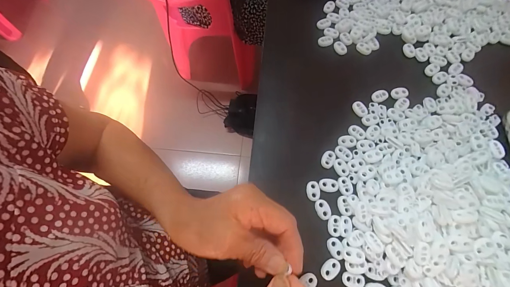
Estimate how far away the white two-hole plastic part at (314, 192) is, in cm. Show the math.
Edge pixels: (313, 181), (313, 201)
Physical span ~ 2.4 cm
Span in pixels = 201 - 181 = 20 px
Focal length ~ 240 px
Distance = focal length * physical span / span in pixels = 240 * 2.4 / 20 = 28.8 cm
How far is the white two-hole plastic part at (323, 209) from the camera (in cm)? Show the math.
Edge pixels: (319, 199), (327, 219)
Physical span ~ 2.5 cm
Span in pixels = sqrt((327 - 319)**2 + (219 - 199)**2) = 22 px
Distance = focal length * physical span / span in pixels = 240 * 2.5 / 22 = 27.3 cm
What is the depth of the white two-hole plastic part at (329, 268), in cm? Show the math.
Edge pixels: (337, 260), (323, 278)
Physical span ~ 2.4 cm
Span in pixels = sqrt((337 - 323)**2 + (278 - 260)**2) = 23 px
Distance = focal length * physical span / span in pixels = 240 * 2.4 / 23 = 25.0 cm
